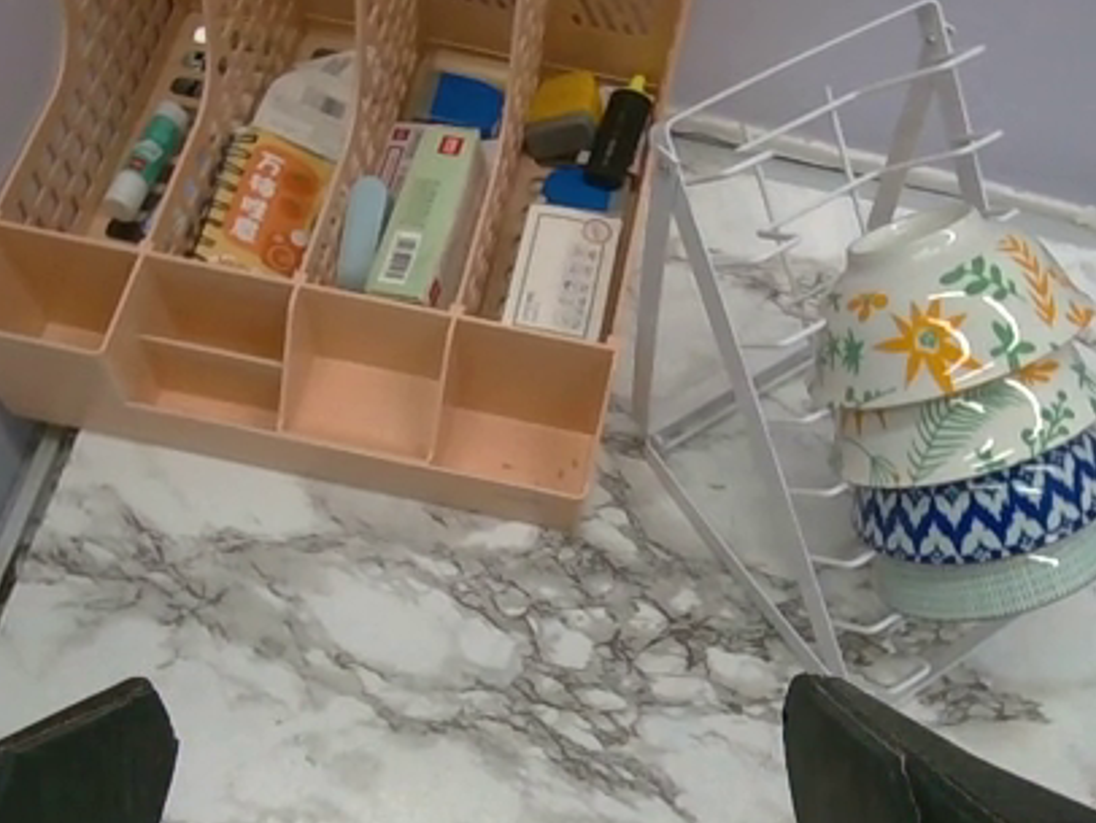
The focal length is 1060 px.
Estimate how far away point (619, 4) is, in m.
0.63
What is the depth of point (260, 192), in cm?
59.9
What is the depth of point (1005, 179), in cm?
69.8
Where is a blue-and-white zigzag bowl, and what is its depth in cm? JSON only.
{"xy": [1019, 511], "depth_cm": 43.8}
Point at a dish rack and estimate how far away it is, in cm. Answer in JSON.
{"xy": [881, 648], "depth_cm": 57.0}
